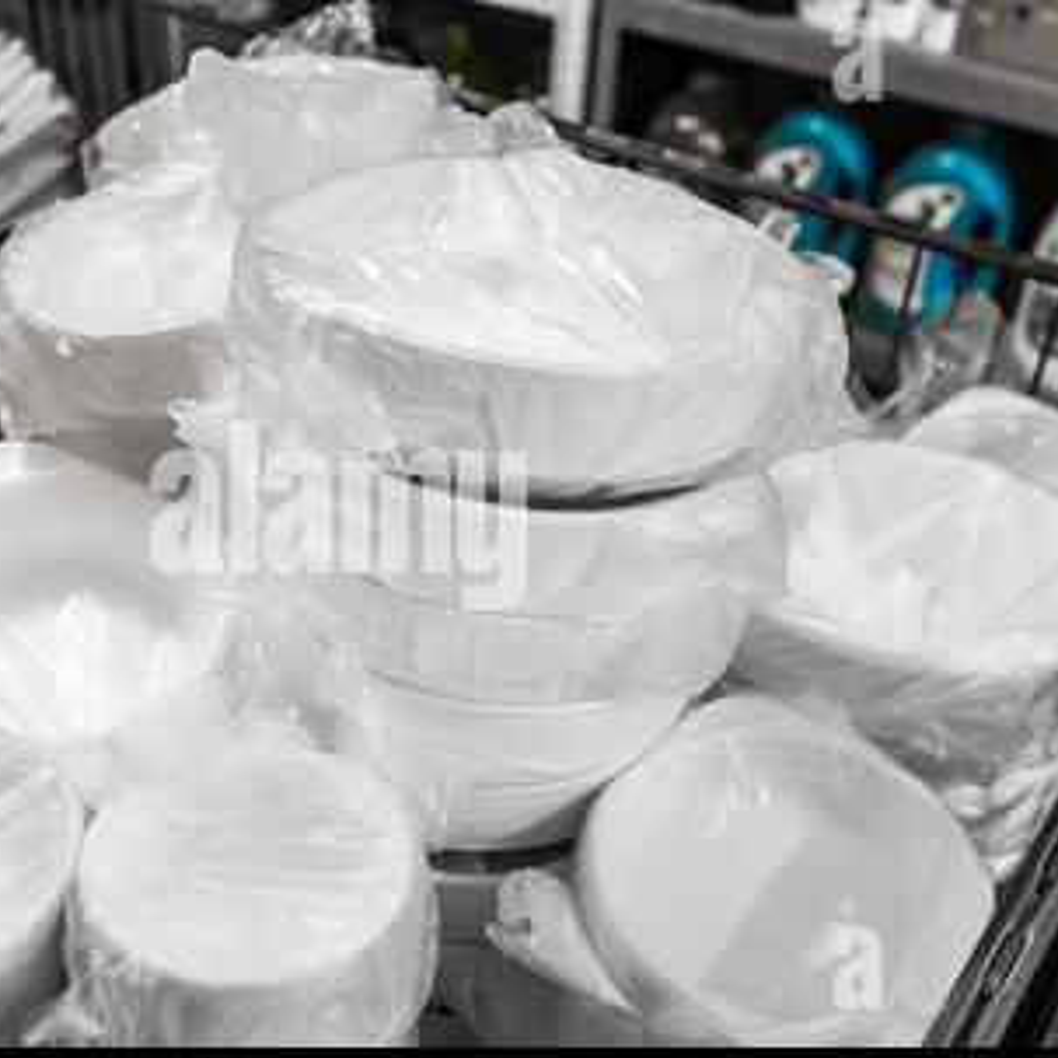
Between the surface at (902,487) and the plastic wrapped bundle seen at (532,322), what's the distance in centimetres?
27
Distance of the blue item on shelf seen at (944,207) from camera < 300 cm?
yes
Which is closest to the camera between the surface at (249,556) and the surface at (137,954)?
surface at (137,954)
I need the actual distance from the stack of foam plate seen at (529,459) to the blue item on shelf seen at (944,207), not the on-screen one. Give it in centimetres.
89
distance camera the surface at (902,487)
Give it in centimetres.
92
